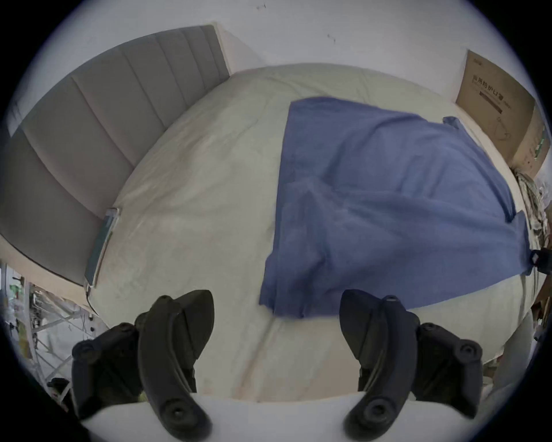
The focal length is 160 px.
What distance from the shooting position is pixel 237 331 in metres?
0.123

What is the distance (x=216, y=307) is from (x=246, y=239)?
0.246ft

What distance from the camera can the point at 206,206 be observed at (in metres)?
0.194

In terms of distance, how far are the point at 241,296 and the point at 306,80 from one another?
0.598 m

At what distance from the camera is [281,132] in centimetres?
24.5

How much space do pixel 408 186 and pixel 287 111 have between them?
258 mm

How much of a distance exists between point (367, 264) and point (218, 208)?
174 mm

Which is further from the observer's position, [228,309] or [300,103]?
[300,103]

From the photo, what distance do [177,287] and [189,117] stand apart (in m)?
0.477

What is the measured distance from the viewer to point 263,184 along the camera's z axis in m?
0.196

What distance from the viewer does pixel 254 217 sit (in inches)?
6.94

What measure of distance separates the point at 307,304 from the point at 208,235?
126mm

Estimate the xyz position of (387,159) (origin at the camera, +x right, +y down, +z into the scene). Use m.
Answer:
(0.158, -0.090, 0.189)

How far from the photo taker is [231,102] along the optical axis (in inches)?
14.41

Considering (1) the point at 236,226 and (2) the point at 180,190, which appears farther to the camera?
(2) the point at 180,190

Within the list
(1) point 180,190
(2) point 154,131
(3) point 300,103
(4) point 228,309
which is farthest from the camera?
(2) point 154,131

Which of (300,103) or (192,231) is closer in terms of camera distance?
(192,231)

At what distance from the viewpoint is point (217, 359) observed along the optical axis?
4.35 inches

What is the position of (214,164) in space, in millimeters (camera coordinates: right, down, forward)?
(-95, -88, 231)

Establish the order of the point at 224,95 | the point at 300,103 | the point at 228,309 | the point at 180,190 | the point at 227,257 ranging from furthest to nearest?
the point at 224,95
the point at 300,103
the point at 180,190
the point at 227,257
the point at 228,309

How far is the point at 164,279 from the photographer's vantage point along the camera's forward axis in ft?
0.507

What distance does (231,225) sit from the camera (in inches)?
6.93

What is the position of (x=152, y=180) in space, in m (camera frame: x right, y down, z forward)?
(-0.239, -0.080, 0.250)
